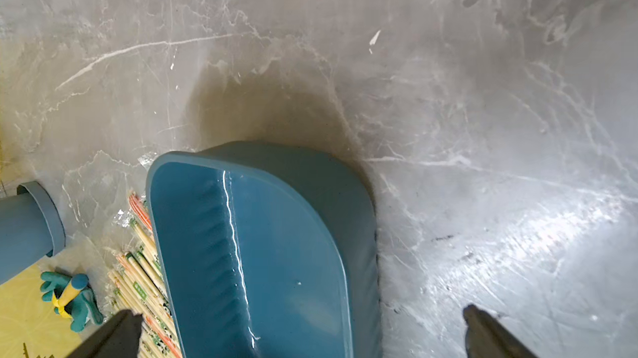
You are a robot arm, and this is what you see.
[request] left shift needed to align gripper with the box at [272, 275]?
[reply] yes
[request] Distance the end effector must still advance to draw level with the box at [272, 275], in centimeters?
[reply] 14.3
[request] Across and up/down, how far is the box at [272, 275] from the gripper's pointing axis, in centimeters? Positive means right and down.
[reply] (-1.6, 13.9)
